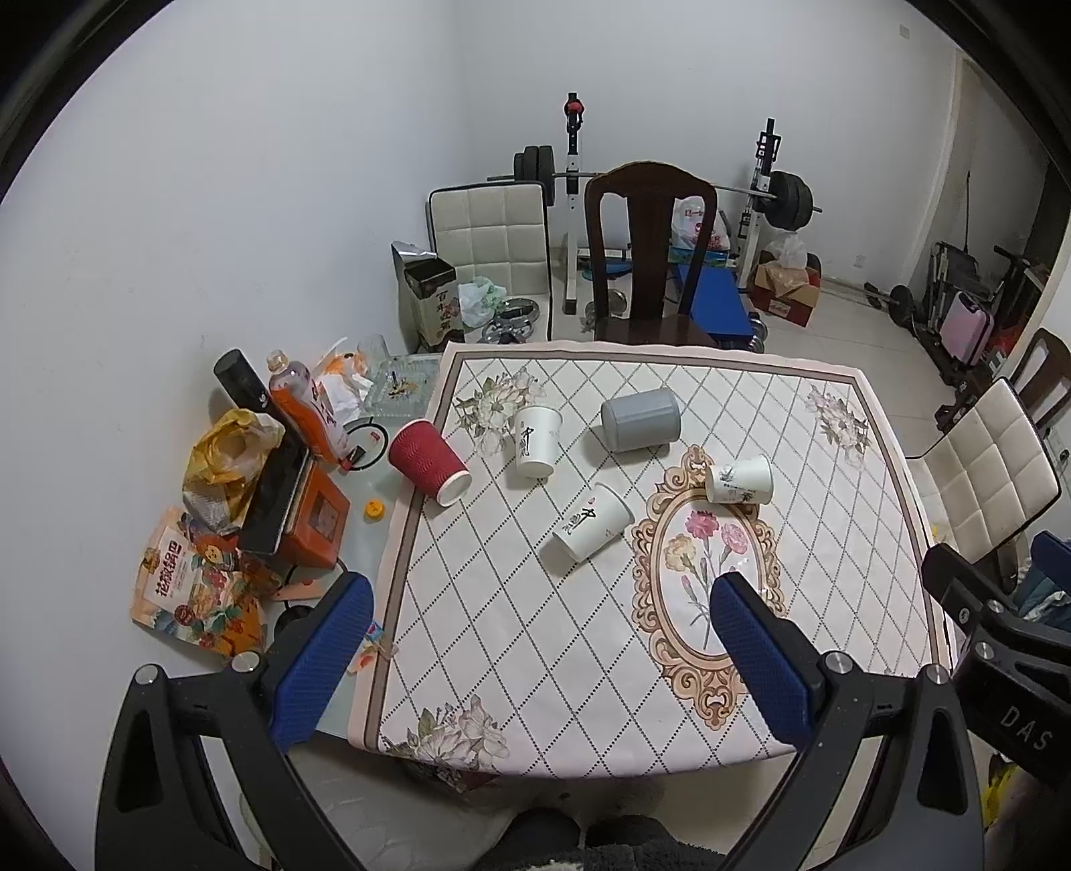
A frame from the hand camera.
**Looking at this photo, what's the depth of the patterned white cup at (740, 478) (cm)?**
Roughly 52.3 cm.

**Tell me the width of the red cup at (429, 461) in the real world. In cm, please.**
Approximately 7.4 cm.

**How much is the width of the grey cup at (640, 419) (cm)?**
Approximately 8.3 cm.

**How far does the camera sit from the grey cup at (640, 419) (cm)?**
57.4 cm.

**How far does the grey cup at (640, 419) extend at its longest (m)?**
It comes to about 0.118 m.

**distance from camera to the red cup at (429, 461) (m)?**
The depth is 0.560 m.

